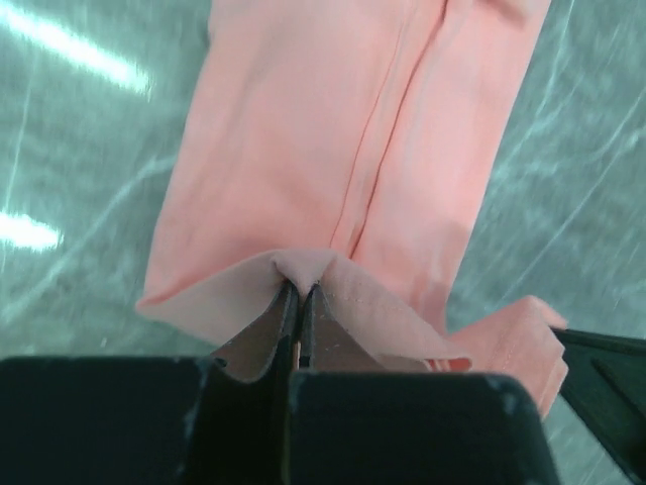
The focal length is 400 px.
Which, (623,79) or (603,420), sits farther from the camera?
(623,79)

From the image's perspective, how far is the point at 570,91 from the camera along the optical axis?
33.5 centimetres

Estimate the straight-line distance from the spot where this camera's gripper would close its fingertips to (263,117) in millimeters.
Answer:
122

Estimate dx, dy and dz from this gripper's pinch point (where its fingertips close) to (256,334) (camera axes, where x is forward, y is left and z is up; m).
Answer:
(-0.056, 0.009, -0.004)

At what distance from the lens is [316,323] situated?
0.101 meters

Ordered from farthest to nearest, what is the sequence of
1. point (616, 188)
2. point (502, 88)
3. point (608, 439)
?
1. point (616, 188)
2. point (502, 88)
3. point (608, 439)

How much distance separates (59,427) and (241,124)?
210 mm

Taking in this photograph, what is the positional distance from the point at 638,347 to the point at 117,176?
270 mm

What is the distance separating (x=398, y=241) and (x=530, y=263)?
15.8 centimetres

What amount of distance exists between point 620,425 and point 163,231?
0.817 ft

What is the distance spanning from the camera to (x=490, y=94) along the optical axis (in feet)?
0.977

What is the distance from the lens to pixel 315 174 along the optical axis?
246mm

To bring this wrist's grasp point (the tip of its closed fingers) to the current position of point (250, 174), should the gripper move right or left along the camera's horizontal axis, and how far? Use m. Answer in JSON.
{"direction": "left", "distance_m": 0.035}

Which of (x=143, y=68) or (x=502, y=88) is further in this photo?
(x=502, y=88)

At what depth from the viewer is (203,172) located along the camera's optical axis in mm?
218

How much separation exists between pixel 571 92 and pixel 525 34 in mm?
79

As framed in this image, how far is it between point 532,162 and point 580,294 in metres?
0.172

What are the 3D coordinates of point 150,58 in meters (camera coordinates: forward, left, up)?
(0.199, 0.087, 0.095)

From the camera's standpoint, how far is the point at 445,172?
0.960ft

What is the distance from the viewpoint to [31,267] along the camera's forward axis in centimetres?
19.8

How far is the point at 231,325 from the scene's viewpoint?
0.236m

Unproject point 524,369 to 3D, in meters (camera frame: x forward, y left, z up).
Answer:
(0.200, -0.103, -0.063)

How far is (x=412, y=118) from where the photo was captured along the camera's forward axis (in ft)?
0.893

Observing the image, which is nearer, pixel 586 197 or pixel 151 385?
pixel 151 385

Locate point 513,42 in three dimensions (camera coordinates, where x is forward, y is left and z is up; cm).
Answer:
(29.4, -14.4, 15.2)

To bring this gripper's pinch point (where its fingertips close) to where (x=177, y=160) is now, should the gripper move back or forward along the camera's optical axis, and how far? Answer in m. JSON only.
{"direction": "forward", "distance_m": 0.066}

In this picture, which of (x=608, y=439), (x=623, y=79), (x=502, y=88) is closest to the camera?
(x=608, y=439)
